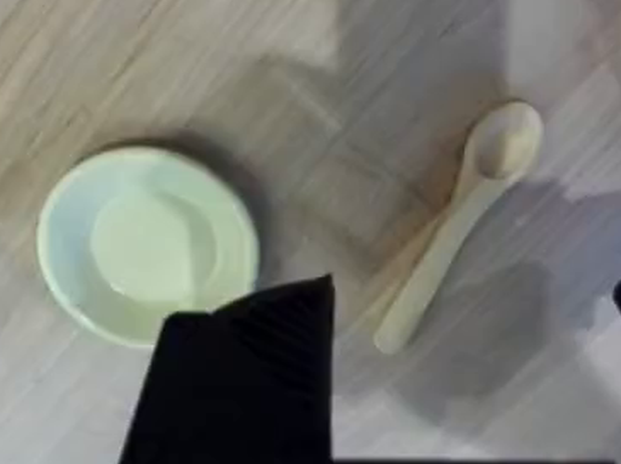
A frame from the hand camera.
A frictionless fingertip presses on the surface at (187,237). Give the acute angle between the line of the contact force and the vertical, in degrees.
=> 2 deg
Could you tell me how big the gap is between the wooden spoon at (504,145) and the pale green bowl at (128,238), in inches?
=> 2.2 inches
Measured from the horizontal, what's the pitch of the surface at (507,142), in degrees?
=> 4 deg
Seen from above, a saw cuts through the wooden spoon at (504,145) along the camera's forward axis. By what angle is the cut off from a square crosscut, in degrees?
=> 69 deg
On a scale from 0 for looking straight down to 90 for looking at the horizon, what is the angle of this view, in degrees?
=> 21 deg
